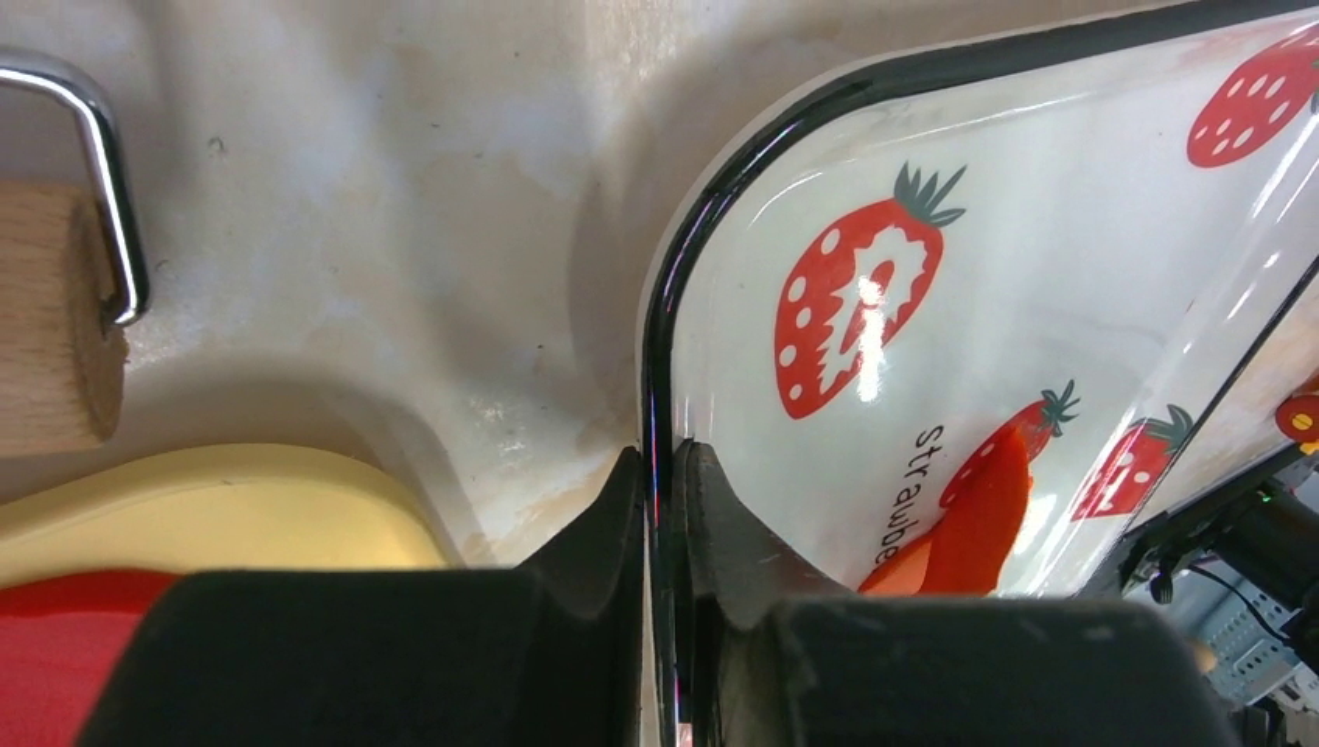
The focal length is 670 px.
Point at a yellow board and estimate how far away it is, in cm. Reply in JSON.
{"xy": [249, 505], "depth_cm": 11.8}
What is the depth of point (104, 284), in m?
0.079
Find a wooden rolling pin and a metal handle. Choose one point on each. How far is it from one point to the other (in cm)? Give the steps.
Wooden rolling pin: at (61, 349), depth: about 6.8 cm
Metal handle: at (42, 77), depth: about 6.4 cm
Gap across the image: about 2.6 cm
Depth gap = 6.8 - 6.4 = 0.4 cm
Straight-line distance = sqrt(gap across the image^2 + depth gap^2) = sqrt(2.6^2 + 0.4^2) = 2.6 cm
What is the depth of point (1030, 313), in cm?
19.2
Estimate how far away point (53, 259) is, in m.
0.068
